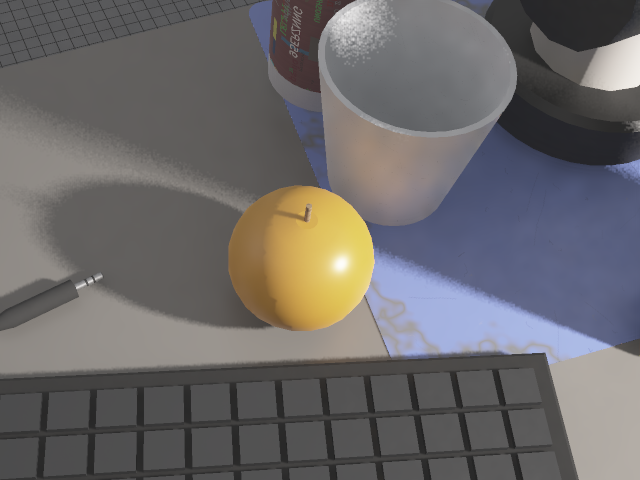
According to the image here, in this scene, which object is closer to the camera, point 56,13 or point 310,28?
point 310,28

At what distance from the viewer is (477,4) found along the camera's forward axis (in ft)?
1.793

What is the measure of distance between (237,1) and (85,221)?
1.205 metres

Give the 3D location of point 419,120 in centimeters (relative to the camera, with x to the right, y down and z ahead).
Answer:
(5.2, -6.2, 46.7)

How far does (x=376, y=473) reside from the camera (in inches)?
14.12

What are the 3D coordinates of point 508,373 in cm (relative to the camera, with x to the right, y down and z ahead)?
(8.2, 5.8, 39.0)

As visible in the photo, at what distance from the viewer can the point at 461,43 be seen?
0.426 m

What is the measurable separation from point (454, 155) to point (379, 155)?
0.108 ft

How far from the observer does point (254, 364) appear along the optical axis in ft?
1.309

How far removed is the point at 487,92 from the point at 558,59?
0.068m

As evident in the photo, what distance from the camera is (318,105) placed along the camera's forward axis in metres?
0.481

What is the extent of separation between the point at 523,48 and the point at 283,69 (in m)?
0.129

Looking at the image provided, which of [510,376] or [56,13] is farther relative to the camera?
[56,13]

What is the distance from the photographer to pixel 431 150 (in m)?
0.381

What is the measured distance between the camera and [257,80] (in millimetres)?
494

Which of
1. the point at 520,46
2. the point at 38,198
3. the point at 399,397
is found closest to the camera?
the point at 399,397

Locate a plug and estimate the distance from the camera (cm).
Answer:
[44, 302], 39.6 cm

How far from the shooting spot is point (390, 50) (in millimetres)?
440
